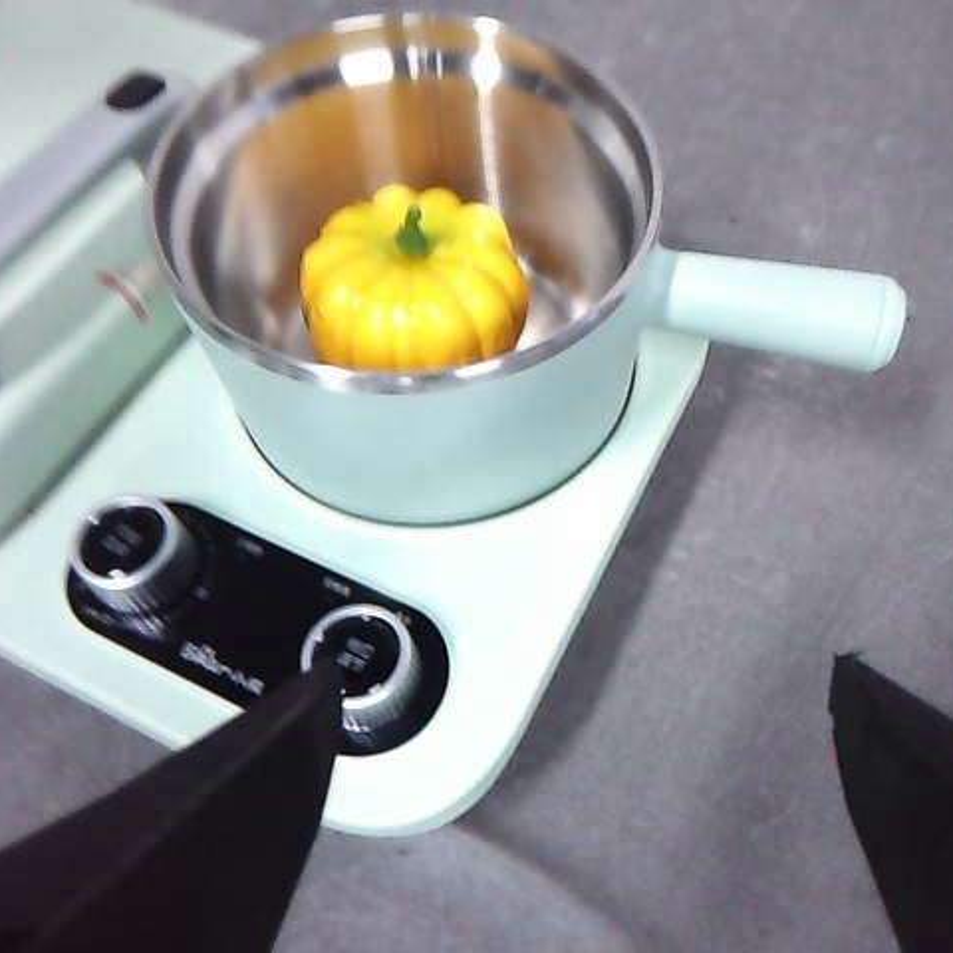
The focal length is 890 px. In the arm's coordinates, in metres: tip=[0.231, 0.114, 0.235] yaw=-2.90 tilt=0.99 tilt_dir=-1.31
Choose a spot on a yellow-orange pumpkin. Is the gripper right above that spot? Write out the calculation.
Yellow-orange pumpkin: at (413, 278)
Spot straight below the gripper: (596, 935)
Error right in the picture: about -0.061 m
Error up in the picture: about 0.181 m
Picture right, in the arm's axes = (cos(yaw), sin(yaw)) = (cos(-2.90), sin(-2.90)) = (-0.971, -0.239)
Picture up, in the arm's axes = (-sin(yaw), cos(yaw)) = (0.239, -0.971)
Move = error right * picture right + error up * picture up = -0.061 * (-0.971, -0.239) + 0.181 * (0.239, -0.971) = (0.102, -0.161) m
Goal = tip + move = (0.231, 0.114) + (0.102, -0.161) = (0.333, -0.047) m
Length of the move = sqrt(0.102^2 + (-0.161)^2) = 0.191 m
Lined up (within 0.02 m)? 0.191 >= 0.02, so no
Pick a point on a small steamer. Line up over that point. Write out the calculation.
Small steamer: at (439, 425)
Spot straight below the gripper: (596, 935)
Error right in the picture: about -0.045 m
Error up in the picture: about 0.115 m
Picture right, in the arm's axes = (cos(yaw), sin(yaw)) = (cos(-2.90), sin(-2.90)) = (-0.971, -0.239)
Picture up, in the arm's axes = (-sin(yaw), cos(yaw)) = (0.239, -0.971)
Move = error right * picture right + error up * picture up = -0.045 * (-0.971, -0.239) + 0.115 * (0.239, -0.971) = (0.071, -0.101) m
Goal = tip + move = (0.231, 0.114) + (0.071, -0.101) = (0.302, 0.013) m
Length of the move = sqrt(0.071^2 + (-0.101)^2) = 0.123 m
Lined up already (within 0.02 m)? 0.123 >= 0.02, so no
